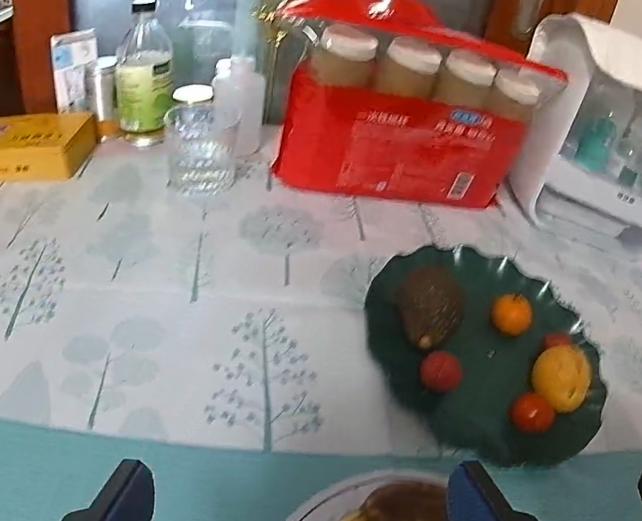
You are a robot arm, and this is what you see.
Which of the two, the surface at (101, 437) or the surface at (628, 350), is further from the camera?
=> the surface at (628, 350)
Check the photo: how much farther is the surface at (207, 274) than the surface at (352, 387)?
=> 6.4cm
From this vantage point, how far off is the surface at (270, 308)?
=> 38.7cm
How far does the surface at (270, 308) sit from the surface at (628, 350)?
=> 41.1cm
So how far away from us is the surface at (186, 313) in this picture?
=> 36.7cm
